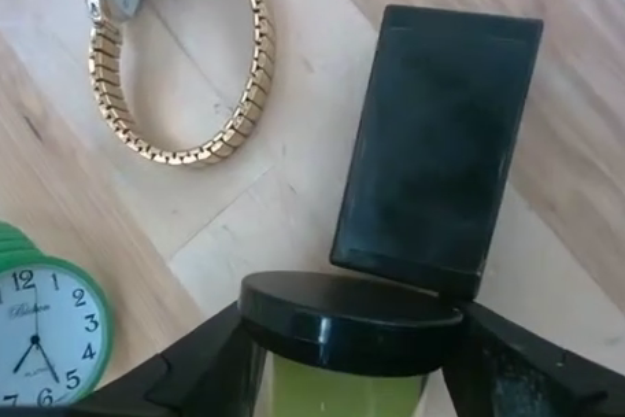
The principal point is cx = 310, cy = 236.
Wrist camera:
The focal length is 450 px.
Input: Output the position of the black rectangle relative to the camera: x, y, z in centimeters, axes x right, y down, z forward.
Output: (3.2, -3.9, 9.7)
